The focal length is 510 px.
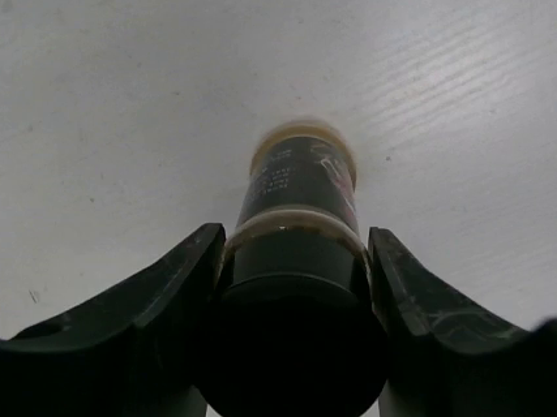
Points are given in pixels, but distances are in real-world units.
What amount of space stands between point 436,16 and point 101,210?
0.486 ft

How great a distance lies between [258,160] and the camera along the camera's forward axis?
0.191m

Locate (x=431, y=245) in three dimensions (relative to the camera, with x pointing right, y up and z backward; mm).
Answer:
(64, -15, -210)

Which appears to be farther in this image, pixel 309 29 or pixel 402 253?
pixel 309 29

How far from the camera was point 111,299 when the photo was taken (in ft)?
0.310

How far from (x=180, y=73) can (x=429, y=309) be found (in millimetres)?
133

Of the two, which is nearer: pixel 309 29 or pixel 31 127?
pixel 309 29

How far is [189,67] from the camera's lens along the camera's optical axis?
0.182m

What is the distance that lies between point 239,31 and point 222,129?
1.44 inches

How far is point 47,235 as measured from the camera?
8.59 inches

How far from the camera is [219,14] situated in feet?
0.569

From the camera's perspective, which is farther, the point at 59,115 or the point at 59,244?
the point at 59,244

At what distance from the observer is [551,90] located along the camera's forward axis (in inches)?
6.99

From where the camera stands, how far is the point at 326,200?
0.138 m

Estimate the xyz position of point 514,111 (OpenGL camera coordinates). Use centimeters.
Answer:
(8.8, 3.6, -18.2)

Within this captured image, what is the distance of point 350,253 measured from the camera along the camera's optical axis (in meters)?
0.119

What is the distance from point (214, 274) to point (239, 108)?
0.080 meters
